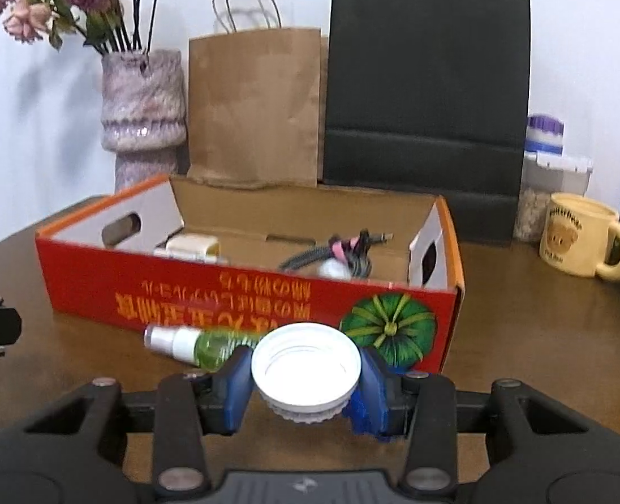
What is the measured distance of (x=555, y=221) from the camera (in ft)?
1.439

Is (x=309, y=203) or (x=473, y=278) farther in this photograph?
(x=309, y=203)

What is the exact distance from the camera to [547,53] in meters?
0.513

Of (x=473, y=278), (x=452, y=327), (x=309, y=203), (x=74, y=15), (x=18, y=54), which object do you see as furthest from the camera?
(x=18, y=54)

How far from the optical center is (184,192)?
1.652 feet

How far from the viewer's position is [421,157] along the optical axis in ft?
1.637

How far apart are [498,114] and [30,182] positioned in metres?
0.890

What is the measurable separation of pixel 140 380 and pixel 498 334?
0.902ft

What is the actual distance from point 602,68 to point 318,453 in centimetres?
67.1

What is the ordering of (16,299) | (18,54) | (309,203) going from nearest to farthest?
(16,299), (309,203), (18,54)

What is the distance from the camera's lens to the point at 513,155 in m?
0.472

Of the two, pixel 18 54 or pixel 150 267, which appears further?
pixel 18 54

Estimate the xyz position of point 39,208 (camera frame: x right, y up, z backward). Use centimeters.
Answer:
(-58.7, 9.7, -77.8)

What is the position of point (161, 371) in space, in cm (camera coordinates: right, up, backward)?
(-9.9, -8.0, -26.2)

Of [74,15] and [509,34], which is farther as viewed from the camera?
[74,15]

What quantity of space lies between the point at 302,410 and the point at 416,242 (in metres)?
0.352

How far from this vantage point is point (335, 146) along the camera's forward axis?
1.689 feet

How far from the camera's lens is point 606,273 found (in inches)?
15.81

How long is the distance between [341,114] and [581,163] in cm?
32.3

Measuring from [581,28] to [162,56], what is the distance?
63.3 cm

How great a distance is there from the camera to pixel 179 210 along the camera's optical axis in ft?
1.686

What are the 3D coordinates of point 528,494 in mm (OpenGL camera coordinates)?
(32, -35, -48)

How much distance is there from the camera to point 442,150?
0.490m
